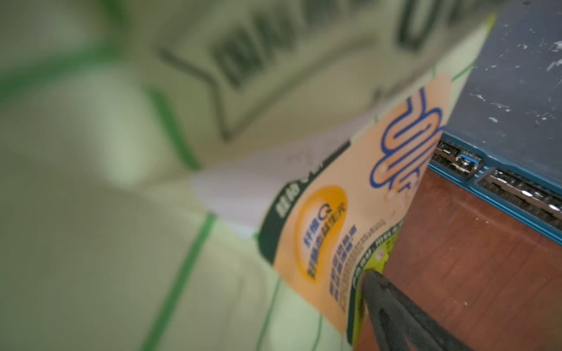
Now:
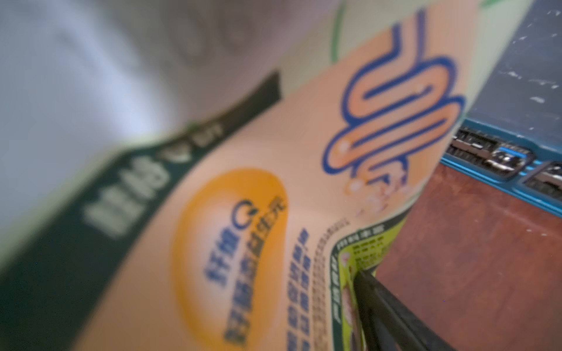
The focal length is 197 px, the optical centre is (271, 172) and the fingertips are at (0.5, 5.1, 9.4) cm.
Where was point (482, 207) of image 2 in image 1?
[446, 199]
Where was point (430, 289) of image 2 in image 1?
[399, 258]
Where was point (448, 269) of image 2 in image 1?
[414, 244]
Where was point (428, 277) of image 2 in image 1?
[399, 249]
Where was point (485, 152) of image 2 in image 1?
[452, 157]
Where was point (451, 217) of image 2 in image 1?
[422, 206]
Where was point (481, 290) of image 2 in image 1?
[436, 259]
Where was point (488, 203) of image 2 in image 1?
[451, 197]
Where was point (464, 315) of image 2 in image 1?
[421, 276]
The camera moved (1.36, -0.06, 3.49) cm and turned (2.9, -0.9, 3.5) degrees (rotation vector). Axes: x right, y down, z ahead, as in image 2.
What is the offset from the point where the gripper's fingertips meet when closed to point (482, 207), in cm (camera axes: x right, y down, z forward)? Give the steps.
Match in image 1: (446, 199)
Lens distortion: small
Without the rotation = (446, 199) rotated by (-2.9, 0.9, -3.5) degrees = (455, 199)
Shift in x = 455 − 482 = -27 px
Pixels from centre = 455 − 271 = 184 px
Depth = (focal length × move right − pixels from centre × move ahead) ÷ shift = (197 × 1.36 − 184 × 3.49) ÷ (-27) = (267.92 − 642.16) ÷ (-27) = -374.24 ÷ (-27) = 13.9 cm
Right of the camera ≈ 15.0 cm
Down from the camera ≈ 2.3 cm
From the fingertips = (right, down, depth) − fingertips = (15.0, 2.3, 13.9) − (0.5, 5.1, 9.4) = (14.5, -2.8, 4.5) cm
Would the fingertips close on that exact spot? no
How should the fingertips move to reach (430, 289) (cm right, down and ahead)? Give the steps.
Match in image 1: (399, 258)
Lens distortion: small
Without the rotation = (399, 258) rotated by (-2.9, 0.9, -3.5) degrees = (412, 263)
Shift in y = 263 − 289 = -26 px
Pixels from centre = 263 − 172 = 91 px
Depth = (focal length × move down − pixels from centre × move ahead) ÷ shift = (197 × (-0.06) − 91 × 3.49) ÷ (-26) = (-11.82 − 317.59) ÷ (-26) = -329.41 ÷ (-26) = 12.7 cm
Right of the camera ≈ 10.3 cm
Down from the camera ≈ 7.1 cm
From the fingertips = (right, down, depth) − fingertips = (10.3, 7.1, 12.7) − (0.5, 5.1, 9.4) = (9.8, 2.0, 3.3) cm
Would the fingertips close on that exact spot? no
